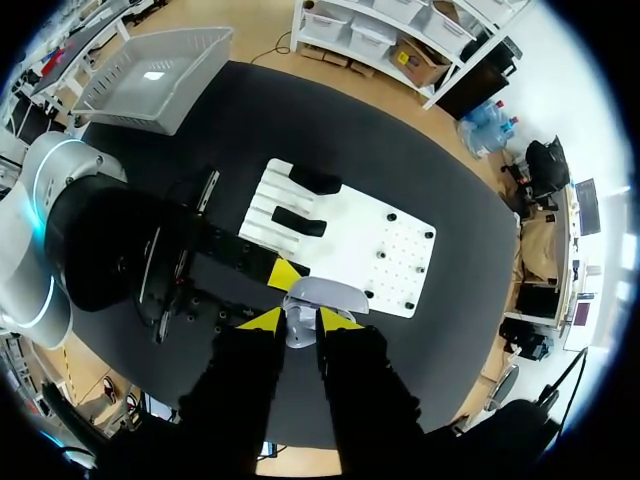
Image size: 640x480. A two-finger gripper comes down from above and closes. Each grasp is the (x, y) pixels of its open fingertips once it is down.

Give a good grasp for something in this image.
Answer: [[266, 209], [327, 237]]

